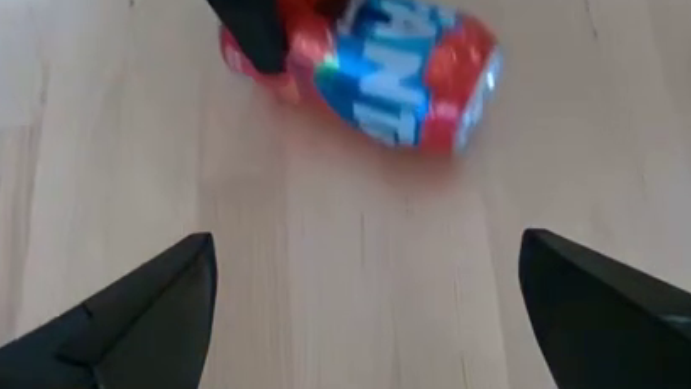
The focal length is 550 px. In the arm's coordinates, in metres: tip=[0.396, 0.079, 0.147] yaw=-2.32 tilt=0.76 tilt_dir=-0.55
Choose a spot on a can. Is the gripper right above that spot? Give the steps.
Can: at (393, 58)
Going straight down, the gripper lands at: (399, 335)
Gap right in the picture ≈ 0.006 m
Gap up in the picture ≈ 0.109 m
Picture right, in the arm's axes = (cos(yaw), sin(yaw)) = (cos(-2.32), sin(-2.32)) = (-0.681, -0.732)
Picture up, in the arm's axes = (-sin(yaw), cos(yaw)) = (0.732, -0.681)
Move = gap right · picture right + gap up · picture up = 0.006 · (-0.681, -0.732) + 0.109 · (0.732, -0.681) = (0.076, -0.079) m
Goal = tip + move = (0.396, 0.079) + (0.076, -0.079) = (0.472, 0.000) m
Distance to move = √(0.076² + (-0.079)²) = 0.110 m
Lined up (within 0.02 m)? 0.110 ≥ 0.02, so no
